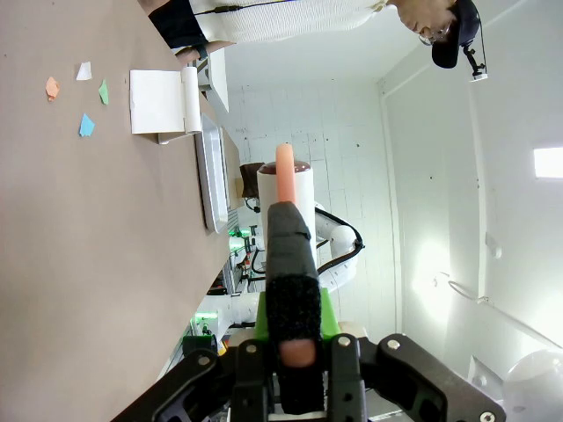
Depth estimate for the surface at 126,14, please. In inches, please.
Measured from the camera, the surface at 126,14 is 14.3 in away.
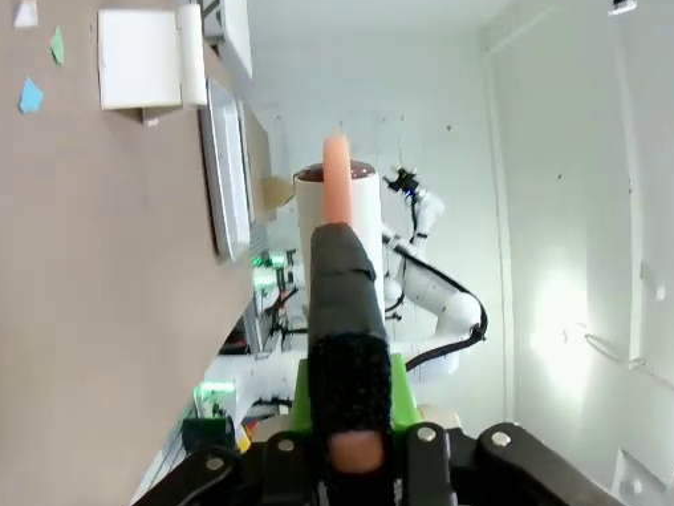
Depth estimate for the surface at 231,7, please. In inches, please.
Measured from the camera, the surface at 231,7 is 55.7 in away.
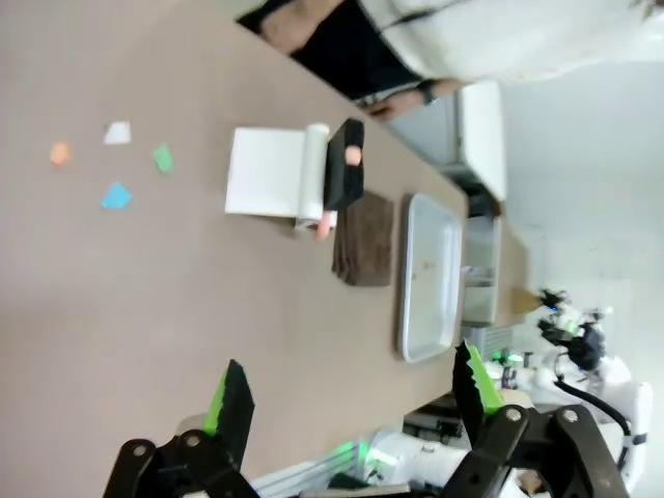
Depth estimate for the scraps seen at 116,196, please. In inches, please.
Measured from the camera, the scraps seen at 116,196 is 12.1 in away.
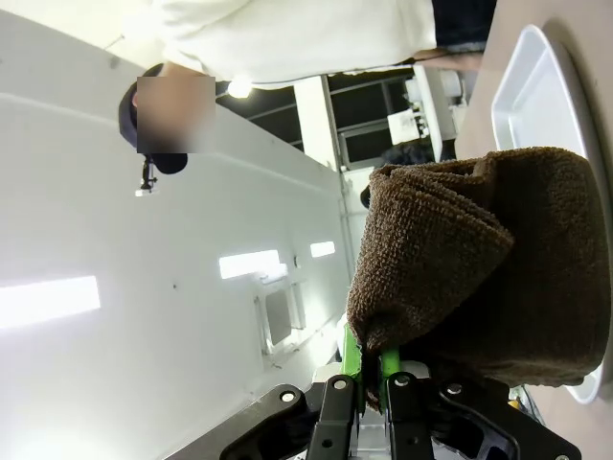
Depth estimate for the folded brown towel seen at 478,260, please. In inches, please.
Measured from the camera, the folded brown towel seen at 478,260 is 4.0 in away.
